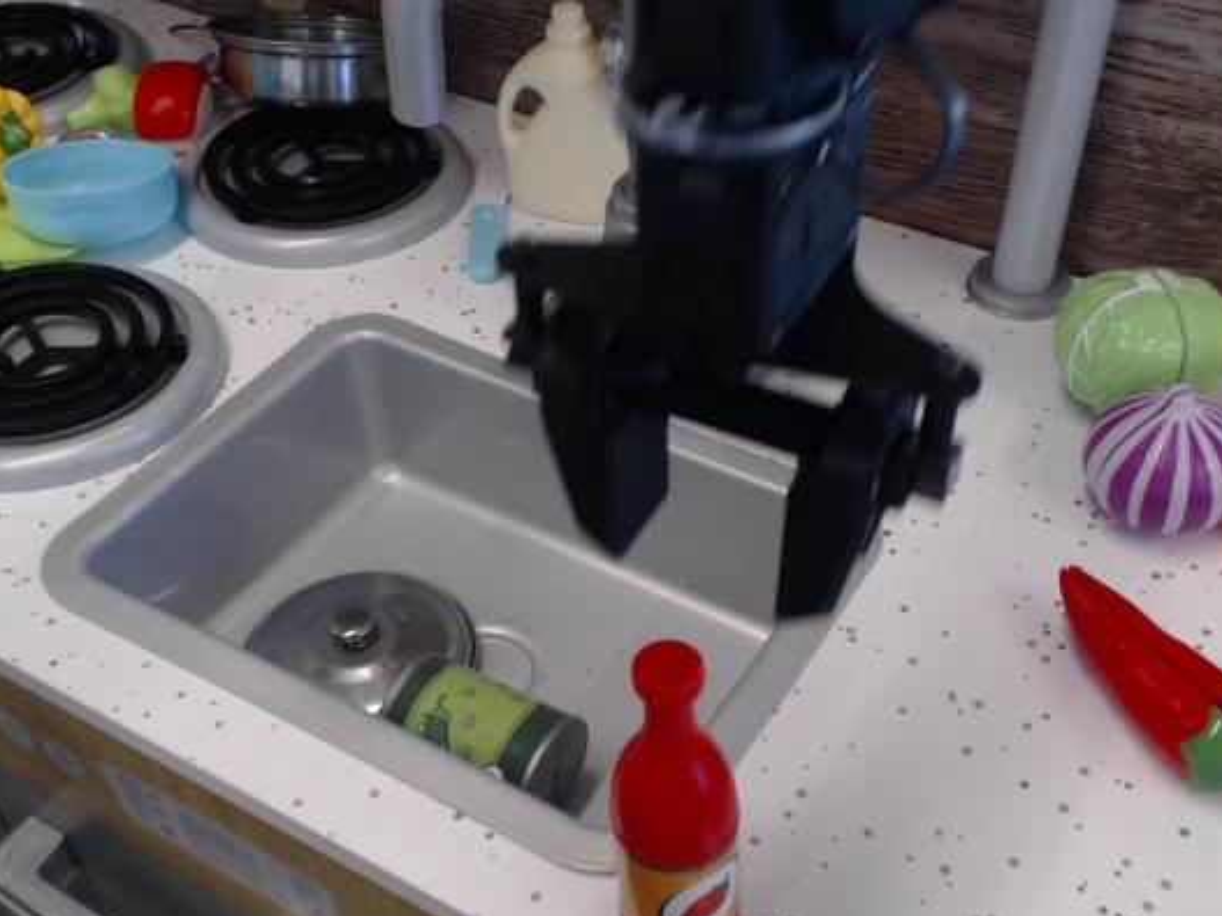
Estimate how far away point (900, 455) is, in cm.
27.2
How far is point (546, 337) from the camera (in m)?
0.301
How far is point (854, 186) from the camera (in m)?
0.278
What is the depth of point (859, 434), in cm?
27.0
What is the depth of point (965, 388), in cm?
25.7
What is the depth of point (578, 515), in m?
0.318
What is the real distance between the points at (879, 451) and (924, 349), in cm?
2.1
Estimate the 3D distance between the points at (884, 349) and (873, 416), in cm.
1.3
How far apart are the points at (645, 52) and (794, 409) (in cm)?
7.7
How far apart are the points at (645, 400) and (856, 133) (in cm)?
6.8
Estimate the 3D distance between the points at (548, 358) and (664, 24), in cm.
7.9
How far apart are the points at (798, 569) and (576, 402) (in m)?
0.058
